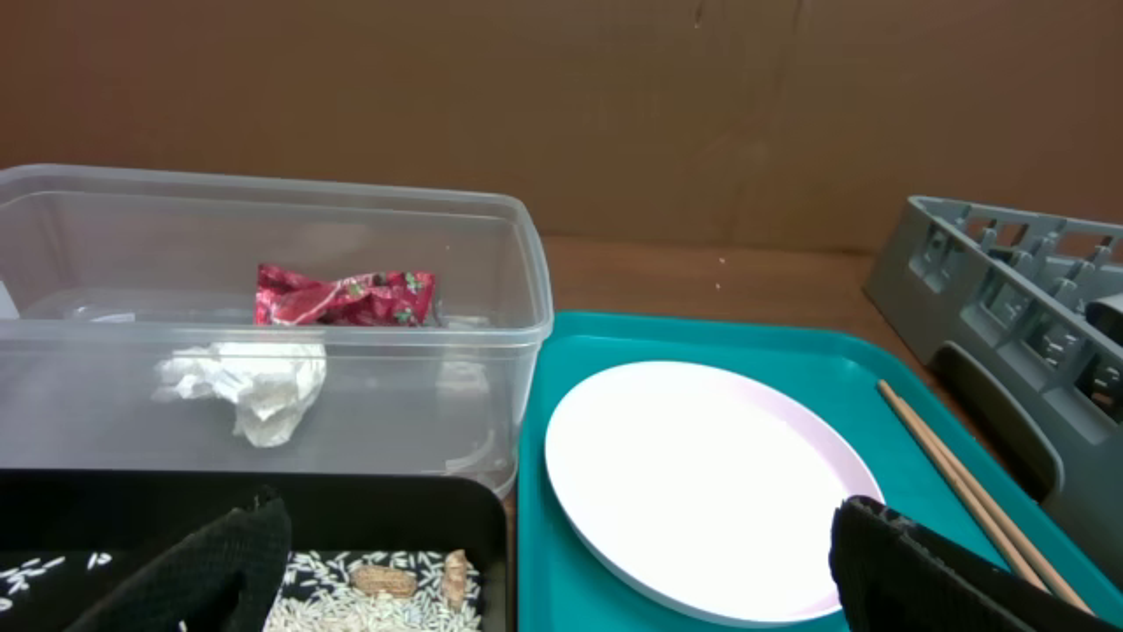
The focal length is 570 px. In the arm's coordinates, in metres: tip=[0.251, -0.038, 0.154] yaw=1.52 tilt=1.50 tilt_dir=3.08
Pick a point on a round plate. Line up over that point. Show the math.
Round plate: pixel (704, 473)
Spot straight below the gripper: below the picture
Gap right in the picture ~ 0.106 m
Gap up in the picture ~ 0.176 m
Picture right, in the arm's axes = (cos(yaw), sin(yaw)) = (cos(1.52), sin(1.52)) = (0.051, 0.999)
Picture up, in the arm's axes = (-sin(yaw), cos(yaw)) = (-0.999, 0.051)
Move = gap right * picture right + gap up * picture up = 0.106 * (0.051, 0.999) + 0.176 * (-0.999, 0.051) = (-0.170, 0.115) m
Target = tip + move = (0.251, -0.038) + (-0.170, 0.115) = (0.081, 0.077) m
Length of the move = sqrt((-0.170)**2 + 0.115**2) = 0.205 m
Lined up before the move (within 0.02 m)? 0.205 >= 0.02, so no
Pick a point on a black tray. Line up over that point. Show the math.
Black tray: pixel (76, 511)
Spot straight below the gripper: below the picture
Gap right in the picture ~ -0.186 m
Gap up in the picture ~ 0.101 m
Picture right, in the arm's axes = (cos(yaw), sin(yaw)) = (cos(1.52), sin(1.52)) = (0.051, 0.999)
Picture up, in the arm's axes = (-sin(yaw), cos(yaw)) = (-0.999, 0.051)
Move = gap right * picture right + gap up * picture up = -0.186 * (0.051, 0.999) + 0.101 * (-0.999, 0.051) = (-0.110, -0.181) m
Target = tip + move = (0.251, -0.038) + (-0.110, -0.181) = (0.141, -0.219) m
Length of the move = sqrt((-0.110)**2 + (-0.181)**2) = 0.212 m
Lined up before the move (within 0.02 m)? 0.212 >= 0.02, so no
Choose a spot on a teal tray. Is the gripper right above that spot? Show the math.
Teal tray: pixel (825, 367)
Spot straight below the gripper: below the picture
Gap right in the picture ~ 0.238 m
Gap up in the picture ~ 0.309 m
Picture right, in the arm's axes = (cos(yaw), sin(yaw)) = (cos(1.52), sin(1.52)) = (0.051, 0.999)
Picture up, in the arm's axes = (-sin(yaw), cos(yaw)) = (-0.999, 0.051)
Move = gap right * picture right + gap up * picture up = 0.238 * (0.051, 0.999) + 0.309 * (-0.999, 0.051) = (-0.297, 0.254) m
Target = tip + move = (0.251, -0.038) + (-0.297, 0.254) = (-0.046, 0.216) m
Length of the move = sqrt((-0.297)**2 + 0.254**2) = 0.391 m
Lined up (within 0.02 m)? 0.391 >= 0.02, so no
